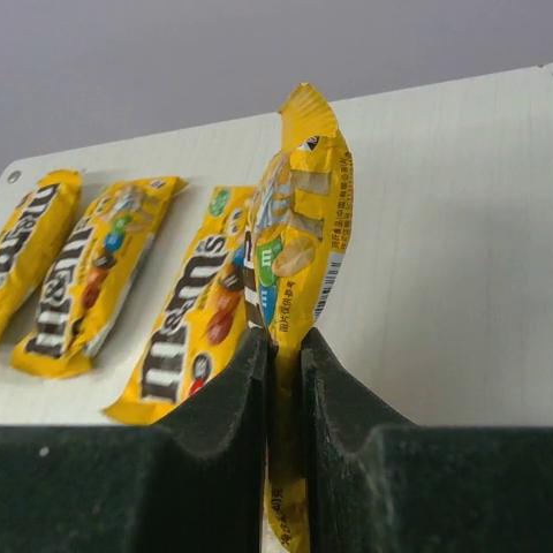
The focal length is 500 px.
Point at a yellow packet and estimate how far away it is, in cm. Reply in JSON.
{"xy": [89, 279], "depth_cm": 24.5}
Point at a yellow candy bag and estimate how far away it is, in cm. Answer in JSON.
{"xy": [197, 328], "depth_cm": 20.2}
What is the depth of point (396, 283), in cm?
20.3
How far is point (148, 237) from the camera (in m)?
0.265
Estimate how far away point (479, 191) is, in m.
0.209
